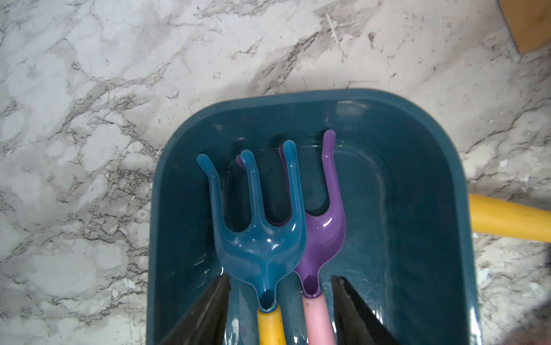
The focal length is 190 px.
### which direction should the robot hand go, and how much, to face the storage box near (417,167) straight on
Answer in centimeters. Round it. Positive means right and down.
[8, -4]

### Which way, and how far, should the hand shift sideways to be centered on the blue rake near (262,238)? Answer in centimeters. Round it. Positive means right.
-1

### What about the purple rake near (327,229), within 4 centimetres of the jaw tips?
no

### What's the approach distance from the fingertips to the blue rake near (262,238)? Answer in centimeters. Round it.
3

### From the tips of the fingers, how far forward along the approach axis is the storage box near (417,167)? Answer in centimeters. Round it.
4

